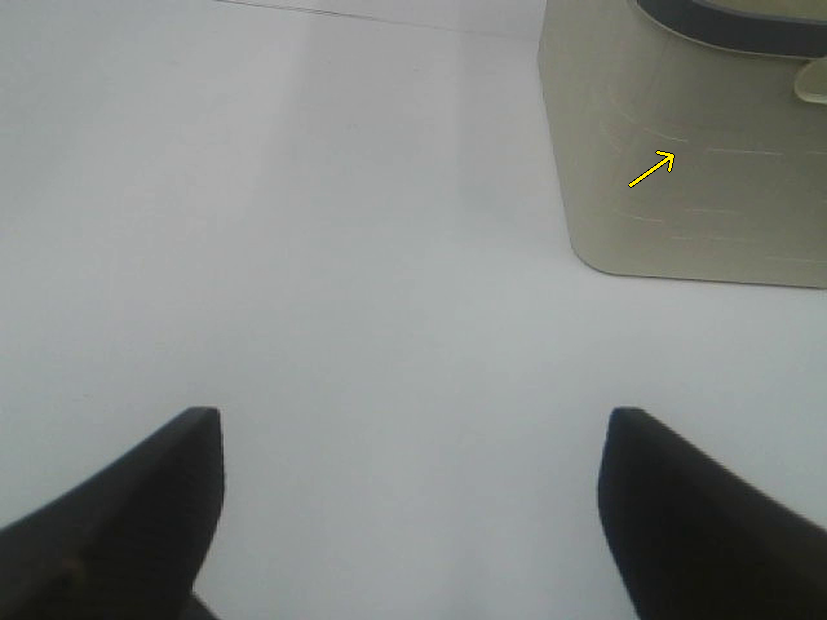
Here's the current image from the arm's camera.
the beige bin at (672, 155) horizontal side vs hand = Right.
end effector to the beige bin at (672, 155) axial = 25 centimetres.
